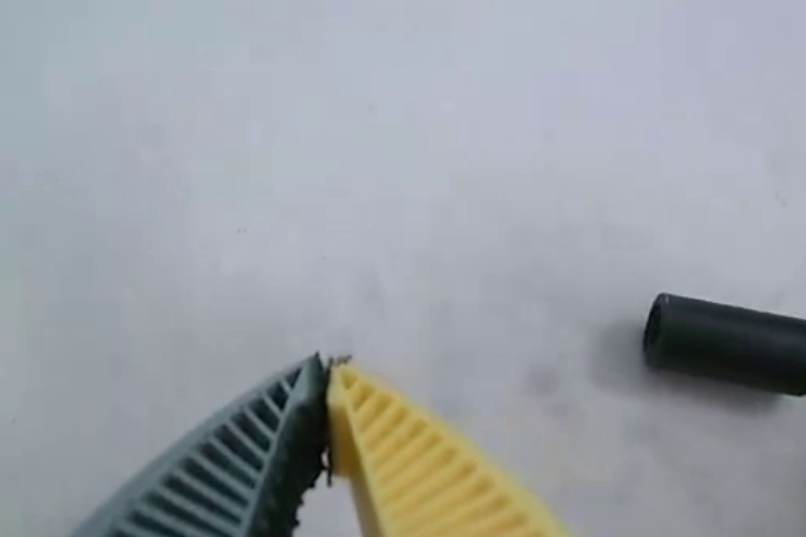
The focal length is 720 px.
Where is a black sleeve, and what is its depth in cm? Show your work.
Location: (733, 340)
Opposite edges: (728, 381), (742, 309)
Apparent size = sqrt((742 - 728)^2 + (381 - 309)^2) = 73 px
True size ≈ 1.7 cm
Distance = focal length * true size / apparent size = 720 * 1.7 / 73 = 16.8 cm
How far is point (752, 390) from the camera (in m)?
0.173
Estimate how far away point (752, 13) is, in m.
0.237
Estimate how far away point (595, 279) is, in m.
0.189
